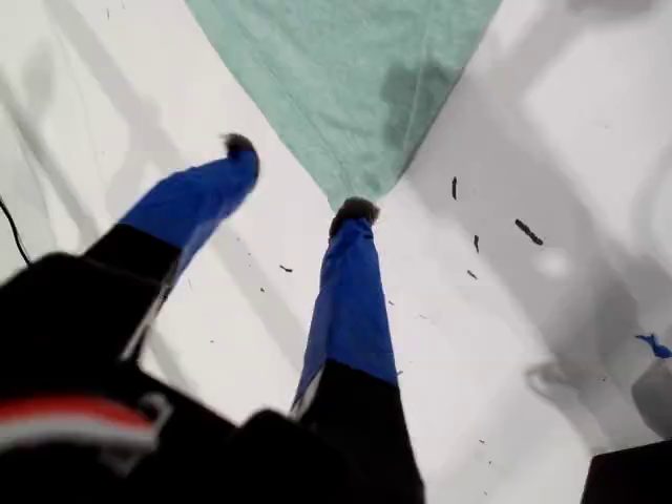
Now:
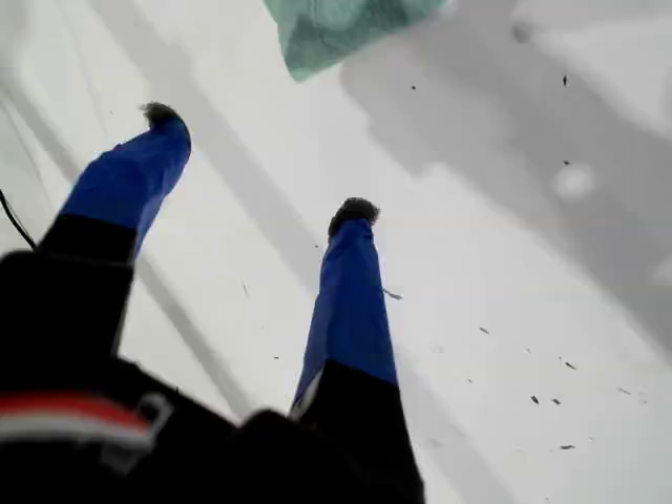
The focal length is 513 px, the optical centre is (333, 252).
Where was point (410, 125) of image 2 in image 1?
[291, 116]
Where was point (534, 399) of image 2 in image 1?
hidden
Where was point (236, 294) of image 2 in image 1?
[184, 278]
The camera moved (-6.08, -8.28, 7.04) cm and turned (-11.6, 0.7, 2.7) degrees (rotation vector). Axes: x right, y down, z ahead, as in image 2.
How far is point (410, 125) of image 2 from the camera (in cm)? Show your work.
Same point in image 1: (291, 116)
Lens distortion: small
Without the rotation = (291, 116) rotated by (11.6, -0.7, -2.7) degrees = (272, -1)
Shift in x = 272 - 410 = -138 px
Pixels from centre = 272 - 333 = -61 px
Depth = (focal length * move right - pixels from centre * move ahead) / shift = (513 * (-6.08) - (-61) * 7.04) / (-138) = (-3119.04 - (-429.44)) / (-138) = -2689.6 / (-138) = 19.5 cm
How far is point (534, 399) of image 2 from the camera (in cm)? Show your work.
Same point in image 1: hidden, so can't triangulate
Depth: about 22.7 cm
